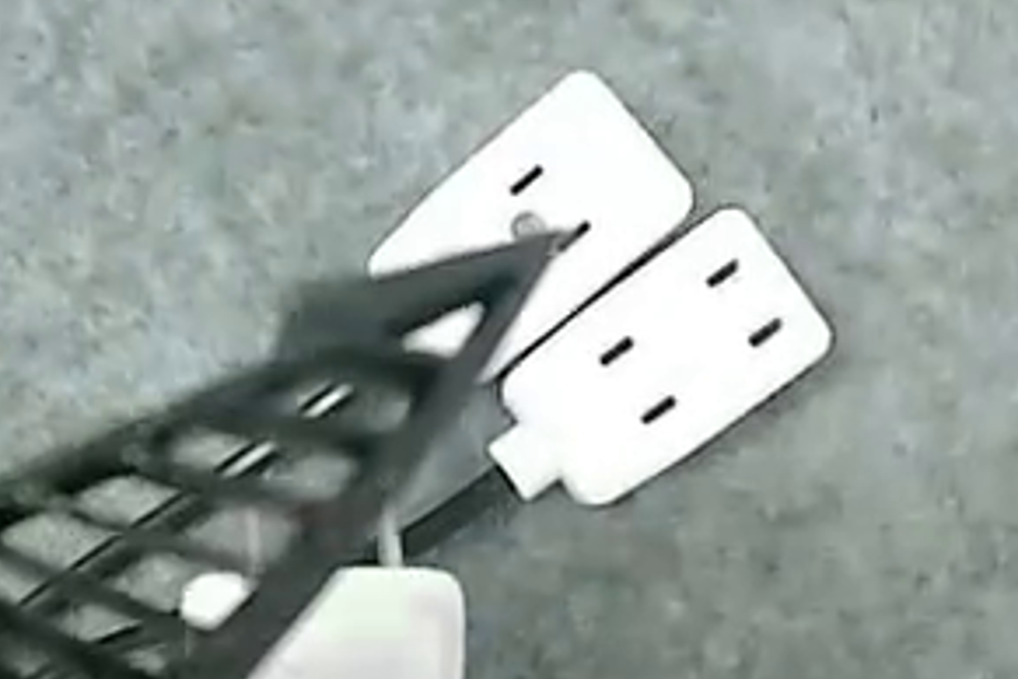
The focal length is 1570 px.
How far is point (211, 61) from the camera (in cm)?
27.2
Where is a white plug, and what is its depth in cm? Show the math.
Position in the image: (708, 327)
Endpoints: (506, 475), (789, 271)
Apparent size = √((789 − 506)² + (475 − 271)²) = 349 px
Physical size ≈ 5.7 cm
Distance from the camera = focal length × physical size ÷ apparent size = 1570 × 5.7 ÷ 349 = 25.6 cm
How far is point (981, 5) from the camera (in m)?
0.281
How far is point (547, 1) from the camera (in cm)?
27.6
